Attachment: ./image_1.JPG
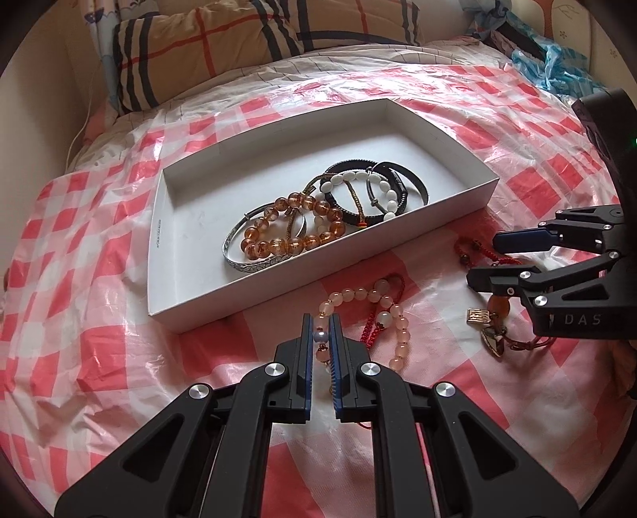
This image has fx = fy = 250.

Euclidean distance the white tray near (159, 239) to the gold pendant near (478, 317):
24.9 cm.
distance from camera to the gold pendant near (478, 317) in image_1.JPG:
13.0 cm.
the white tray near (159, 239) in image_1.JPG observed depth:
17.8 cm.
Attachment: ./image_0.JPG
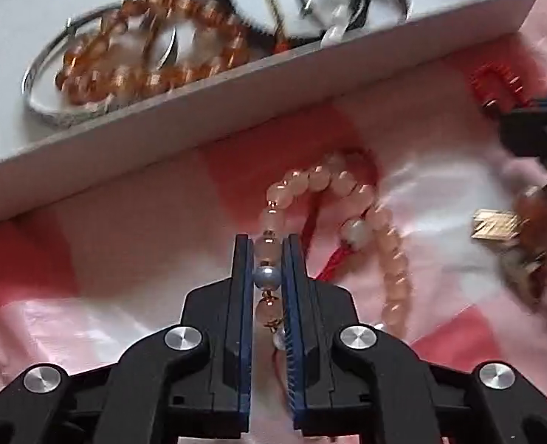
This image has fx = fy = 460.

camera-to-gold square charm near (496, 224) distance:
15.1 cm.
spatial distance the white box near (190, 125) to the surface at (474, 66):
13.1 cm.
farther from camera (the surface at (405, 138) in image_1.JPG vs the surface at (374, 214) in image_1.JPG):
The surface at (405, 138) in image_1.JPG.
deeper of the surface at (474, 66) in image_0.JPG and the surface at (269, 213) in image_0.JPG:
The surface at (474, 66) in image_0.JPG.
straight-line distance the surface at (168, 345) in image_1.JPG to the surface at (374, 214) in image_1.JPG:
18.1 cm.
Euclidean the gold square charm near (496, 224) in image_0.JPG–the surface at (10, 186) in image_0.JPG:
16.7 cm.
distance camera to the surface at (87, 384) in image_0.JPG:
7.6 cm.
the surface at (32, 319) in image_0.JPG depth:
13.2 cm.
